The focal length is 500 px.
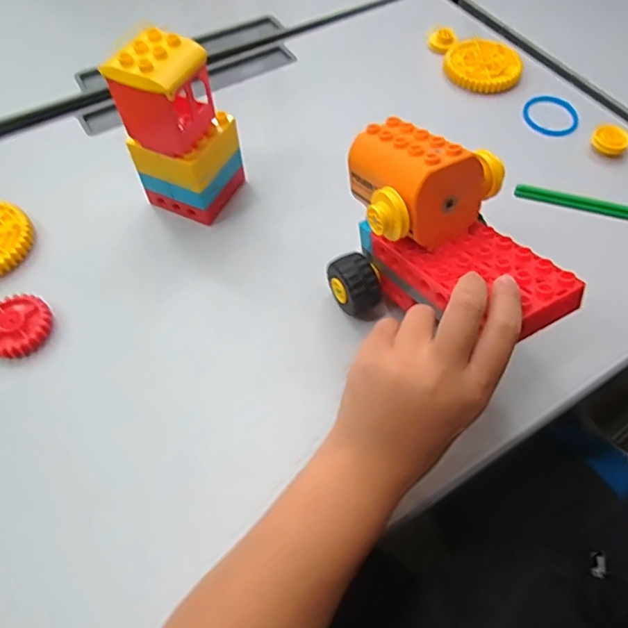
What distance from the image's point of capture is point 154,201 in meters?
0.439

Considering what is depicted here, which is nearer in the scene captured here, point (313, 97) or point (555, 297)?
point (555, 297)

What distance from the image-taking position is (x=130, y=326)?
393 millimetres

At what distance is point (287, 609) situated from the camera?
0.814ft

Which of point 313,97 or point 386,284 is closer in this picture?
point 386,284

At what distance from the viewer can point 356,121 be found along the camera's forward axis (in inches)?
19.86

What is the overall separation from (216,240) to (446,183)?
0.207 meters

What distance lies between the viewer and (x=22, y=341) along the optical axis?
0.361 metres

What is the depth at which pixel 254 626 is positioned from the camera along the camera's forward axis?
24.2 centimetres

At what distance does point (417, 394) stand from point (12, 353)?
0.290m

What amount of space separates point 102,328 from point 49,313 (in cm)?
3.9

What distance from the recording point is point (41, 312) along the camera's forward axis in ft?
1.228

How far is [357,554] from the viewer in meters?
0.262

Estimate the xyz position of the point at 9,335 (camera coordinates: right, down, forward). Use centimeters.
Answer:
(-22.0, 1.5, 36.0)

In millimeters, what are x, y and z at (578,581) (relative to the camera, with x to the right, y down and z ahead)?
(209, 212, 396)

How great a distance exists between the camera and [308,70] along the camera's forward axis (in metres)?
0.552

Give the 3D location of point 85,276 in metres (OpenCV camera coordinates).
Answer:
(-0.186, -0.030, 0.406)

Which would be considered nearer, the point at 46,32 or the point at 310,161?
the point at 310,161

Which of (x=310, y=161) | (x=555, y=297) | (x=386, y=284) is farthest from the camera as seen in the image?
(x=310, y=161)

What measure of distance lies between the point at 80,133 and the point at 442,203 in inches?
14.73

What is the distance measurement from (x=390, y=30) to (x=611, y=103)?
0.255 metres

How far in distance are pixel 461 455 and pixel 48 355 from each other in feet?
1.000

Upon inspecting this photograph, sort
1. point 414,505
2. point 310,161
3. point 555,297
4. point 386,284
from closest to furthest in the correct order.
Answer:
point 555,297 → point 414,505 → point 386,284 → point 310,161
